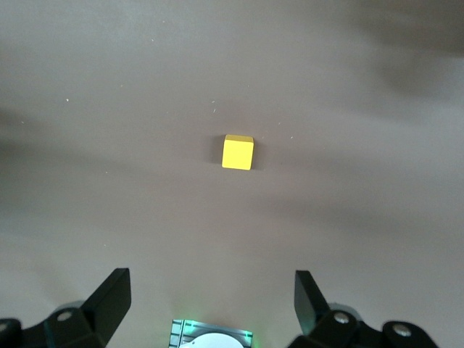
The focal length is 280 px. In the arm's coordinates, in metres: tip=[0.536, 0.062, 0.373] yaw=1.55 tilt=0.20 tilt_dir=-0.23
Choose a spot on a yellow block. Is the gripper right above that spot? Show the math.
Yellow block: pixel (237, 156)
Spot straight below the gripper: (233, 151)
Error right in the picture ~ 0.007 m
Error up in the picture ~ -0.009 m
Picture right, in the arm's axes = (cos(yaw), sin(yaw)) = (cos(1.55), sin(1.55)) = (0.021, 1.000)
Picture up, in the arm's axes = (-sin(yaw), cos(yaw)) = (-1.000, 0.021)
Move = error right * picture right + error up * picture up = 0.007 * (0.021, 1.000) + (-0.009) * (-1.000, 0.021) = (0.009, 0.007) m
New position = tip + move = (0.536, 0.062) + (0.009, 0.007) = (0.545, 0.069) m
Distance to move = sqrt(0.009**2 + 0.007**2) = 0.011 m
Lined up (within 0.02 m)? 0.011 < 0.02, so yes
